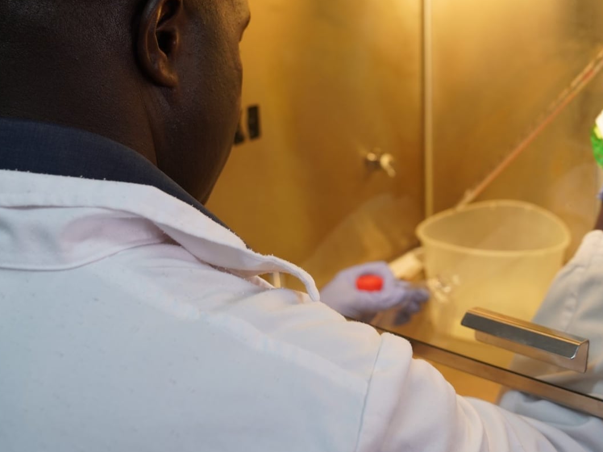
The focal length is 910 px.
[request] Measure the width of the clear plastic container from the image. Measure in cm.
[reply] roughly 18.2 cm
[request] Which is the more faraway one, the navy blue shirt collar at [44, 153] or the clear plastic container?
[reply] the clear plastic container
